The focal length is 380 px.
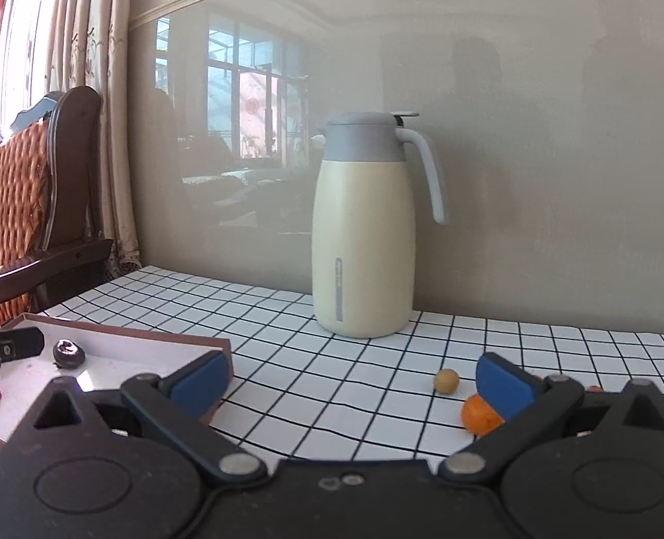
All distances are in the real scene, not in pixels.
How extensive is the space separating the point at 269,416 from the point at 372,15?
53.9 cm

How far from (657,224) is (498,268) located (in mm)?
254

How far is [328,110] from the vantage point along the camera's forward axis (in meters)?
0.542

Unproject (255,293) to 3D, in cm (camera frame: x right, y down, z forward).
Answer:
(-12.4, 3.9, 61.0)

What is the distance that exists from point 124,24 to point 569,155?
87.6 centimetres

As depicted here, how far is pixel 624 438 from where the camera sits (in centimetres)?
5.2

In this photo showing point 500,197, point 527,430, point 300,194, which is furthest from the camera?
point 300,194

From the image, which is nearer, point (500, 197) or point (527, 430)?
point (527, 430)

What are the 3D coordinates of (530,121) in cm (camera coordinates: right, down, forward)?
(26.1, -19.7, 43.2)

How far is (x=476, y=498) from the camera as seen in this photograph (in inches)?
1.87

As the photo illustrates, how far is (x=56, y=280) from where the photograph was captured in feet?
2.007

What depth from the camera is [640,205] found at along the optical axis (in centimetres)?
39.5

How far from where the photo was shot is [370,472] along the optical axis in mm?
56

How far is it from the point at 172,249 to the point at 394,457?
2.086ft

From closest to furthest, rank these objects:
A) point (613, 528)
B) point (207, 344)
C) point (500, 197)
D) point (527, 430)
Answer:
point (613, 528), point (527, 430), point (207, 344), point (500, 197)

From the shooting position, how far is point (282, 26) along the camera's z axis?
528mm

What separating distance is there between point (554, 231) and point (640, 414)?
46.6 cm

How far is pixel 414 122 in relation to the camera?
49.6cm

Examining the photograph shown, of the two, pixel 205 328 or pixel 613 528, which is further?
pixel 205 328

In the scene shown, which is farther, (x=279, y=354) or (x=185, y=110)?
(x=185, y=110)

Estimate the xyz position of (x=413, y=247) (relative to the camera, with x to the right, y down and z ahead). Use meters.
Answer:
(0.100, -0.027, 0.463)

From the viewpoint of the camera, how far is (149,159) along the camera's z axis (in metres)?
0.718

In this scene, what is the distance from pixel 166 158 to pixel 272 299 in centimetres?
37.6
